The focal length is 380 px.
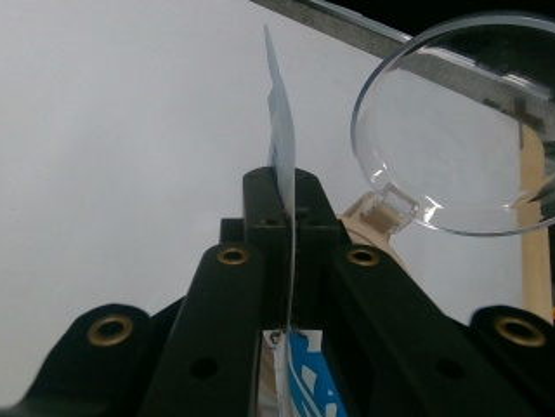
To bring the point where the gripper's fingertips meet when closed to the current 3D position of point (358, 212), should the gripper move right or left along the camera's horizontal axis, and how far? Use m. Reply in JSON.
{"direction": "right", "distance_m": 0.034}

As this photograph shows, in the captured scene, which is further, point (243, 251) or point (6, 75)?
point (6, 75)

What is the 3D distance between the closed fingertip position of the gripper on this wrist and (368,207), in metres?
0.069

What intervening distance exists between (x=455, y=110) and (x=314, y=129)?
6.04 inches

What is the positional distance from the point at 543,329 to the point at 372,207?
0.104 meters

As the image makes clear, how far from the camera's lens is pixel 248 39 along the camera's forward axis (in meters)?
0.333

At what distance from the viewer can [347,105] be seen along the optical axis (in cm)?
33.2

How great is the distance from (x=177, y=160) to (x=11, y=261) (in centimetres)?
11.9

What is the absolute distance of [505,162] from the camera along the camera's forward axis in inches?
14.08

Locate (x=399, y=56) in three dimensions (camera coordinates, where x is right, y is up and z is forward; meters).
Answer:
(0.034, 0.043, 0.108)

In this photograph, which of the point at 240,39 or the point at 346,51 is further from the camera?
the point at 346,51

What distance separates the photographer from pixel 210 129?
28.1 centimetres

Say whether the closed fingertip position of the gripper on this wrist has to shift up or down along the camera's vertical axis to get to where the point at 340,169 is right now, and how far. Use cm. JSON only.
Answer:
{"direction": "up", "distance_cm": 3.3}

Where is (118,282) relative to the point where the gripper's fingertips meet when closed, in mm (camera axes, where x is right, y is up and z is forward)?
(-97, -42, 106)

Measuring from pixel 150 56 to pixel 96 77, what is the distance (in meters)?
0.047

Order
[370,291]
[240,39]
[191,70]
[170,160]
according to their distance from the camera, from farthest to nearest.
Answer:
[240,39]
[191,70]
[170,160]
[370,291]

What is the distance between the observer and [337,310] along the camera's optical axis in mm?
76

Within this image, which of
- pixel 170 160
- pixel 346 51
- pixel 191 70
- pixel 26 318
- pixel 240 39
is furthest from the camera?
pixel 346 51

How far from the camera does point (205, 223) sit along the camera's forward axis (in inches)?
9.78

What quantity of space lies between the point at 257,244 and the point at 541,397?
0.184 ft

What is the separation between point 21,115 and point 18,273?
11.2 centimetres

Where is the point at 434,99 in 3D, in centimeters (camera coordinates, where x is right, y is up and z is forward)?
(14.8, 10.3, 36.7)

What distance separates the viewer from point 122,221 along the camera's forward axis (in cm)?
23.3

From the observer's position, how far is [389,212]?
0.540 ft

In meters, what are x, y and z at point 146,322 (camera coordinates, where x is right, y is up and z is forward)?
(-0.022, -0.019, 0.061)

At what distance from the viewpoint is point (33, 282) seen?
0.670 feet
